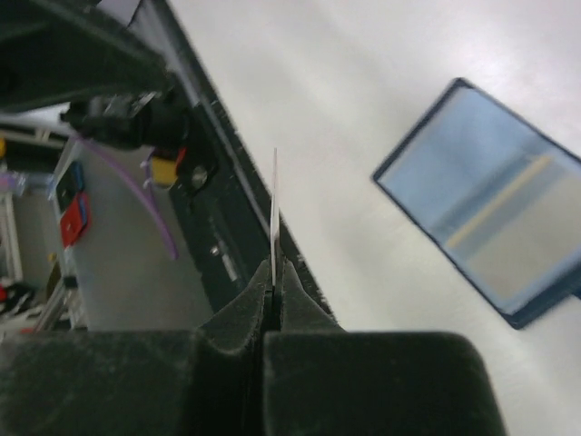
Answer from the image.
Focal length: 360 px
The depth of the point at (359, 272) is 32 centimetres.
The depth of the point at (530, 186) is 23 centimetres.
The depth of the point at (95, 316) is 69 centimetres.
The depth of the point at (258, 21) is 42 centimetres.
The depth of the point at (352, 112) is 33 centimetres.
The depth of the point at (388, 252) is 30 centimetres.
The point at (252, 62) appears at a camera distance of 42 centimetres.
